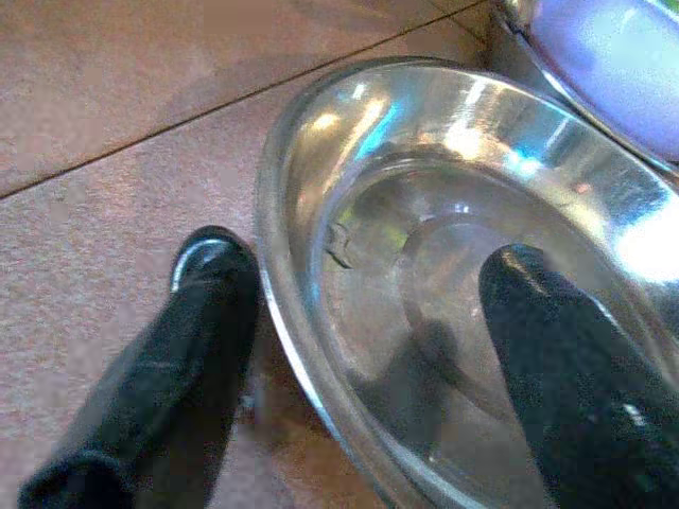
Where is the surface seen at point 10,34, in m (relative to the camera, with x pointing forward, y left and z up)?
(0.136, 0.106, 0.070)

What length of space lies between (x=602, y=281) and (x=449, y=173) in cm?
7.0

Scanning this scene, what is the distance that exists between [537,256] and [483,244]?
0.202 ft

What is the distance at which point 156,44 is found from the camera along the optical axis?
0.15 meters

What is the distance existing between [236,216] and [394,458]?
80 millimetres

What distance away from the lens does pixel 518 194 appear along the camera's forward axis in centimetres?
16.8

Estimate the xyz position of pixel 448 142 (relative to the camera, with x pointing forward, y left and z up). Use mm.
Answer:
(165, -41, 43)

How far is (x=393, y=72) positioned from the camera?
0.468ft

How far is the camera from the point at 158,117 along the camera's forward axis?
0.14 metres

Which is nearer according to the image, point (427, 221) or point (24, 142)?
point (24, 142)

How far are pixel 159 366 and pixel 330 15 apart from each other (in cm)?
19.7

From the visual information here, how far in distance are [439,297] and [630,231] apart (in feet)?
0.29

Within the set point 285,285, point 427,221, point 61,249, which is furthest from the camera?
point 427,221

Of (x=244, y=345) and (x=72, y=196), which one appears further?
(x=72, y=196)

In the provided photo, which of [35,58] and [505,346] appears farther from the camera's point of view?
[35,58]

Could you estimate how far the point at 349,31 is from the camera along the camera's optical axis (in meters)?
0.20

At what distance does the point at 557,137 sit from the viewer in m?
0.17

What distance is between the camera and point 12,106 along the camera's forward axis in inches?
4.78

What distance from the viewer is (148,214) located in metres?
0.12

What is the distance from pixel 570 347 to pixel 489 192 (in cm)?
10.8

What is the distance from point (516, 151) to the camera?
170mm

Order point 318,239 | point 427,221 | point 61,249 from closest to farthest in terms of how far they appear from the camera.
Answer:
point 61,249
point 318,239
point 427,221

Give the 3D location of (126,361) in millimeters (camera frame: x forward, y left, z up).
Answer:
(64, 33, -16)
